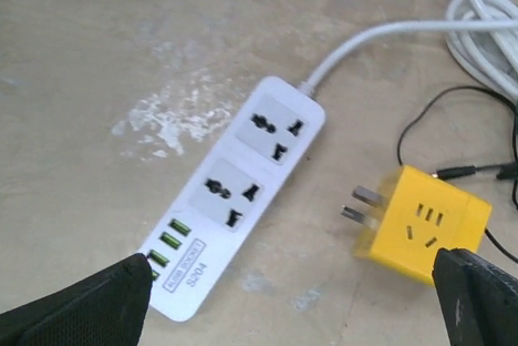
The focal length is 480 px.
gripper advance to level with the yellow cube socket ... 8.4 cm
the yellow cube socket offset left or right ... Right by 6.5 cm
